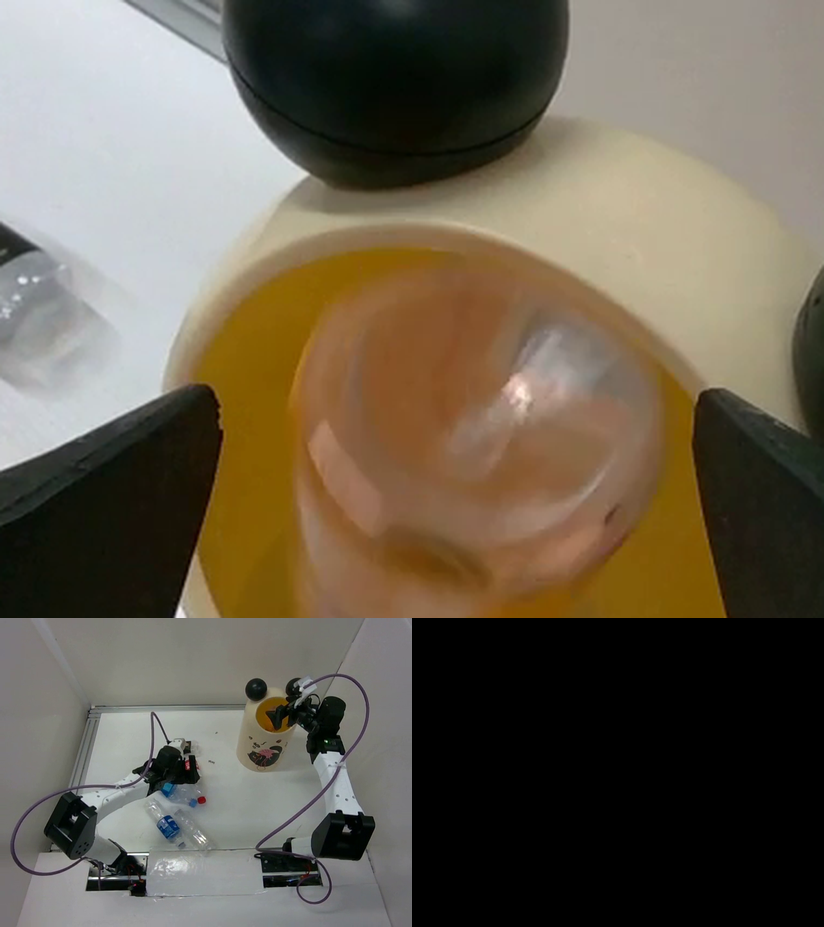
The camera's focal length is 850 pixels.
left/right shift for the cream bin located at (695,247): 5.0 cm right.
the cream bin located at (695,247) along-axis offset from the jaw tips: 4.3 cm.
